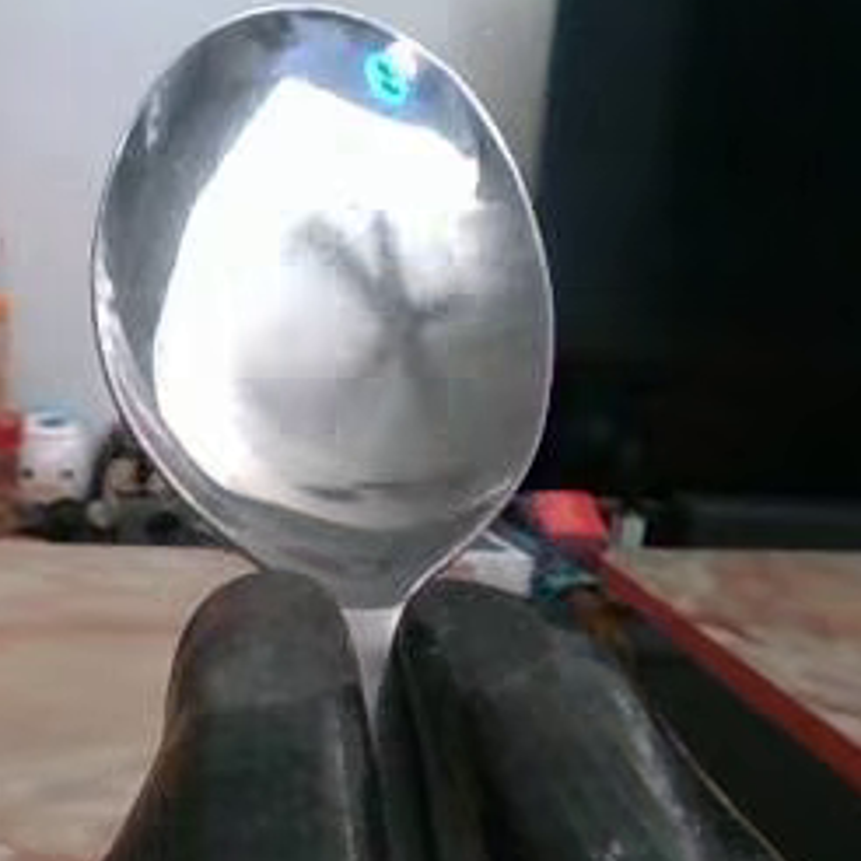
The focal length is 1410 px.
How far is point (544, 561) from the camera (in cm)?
117.8
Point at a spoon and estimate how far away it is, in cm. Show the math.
Pixel: (323, 299)
Edge pixels: (148, 94), (509, 499)
Size in the image = sqrt((509 - 148)**2 + (499 - 94)**2) = 543 px
Real size ~ 4.7 cm
Distance from the camera = focal length * real size / size in the image = 1410 * 4.7 / 543 = 12.2 cm
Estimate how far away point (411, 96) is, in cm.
13.0
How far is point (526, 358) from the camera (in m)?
0.125
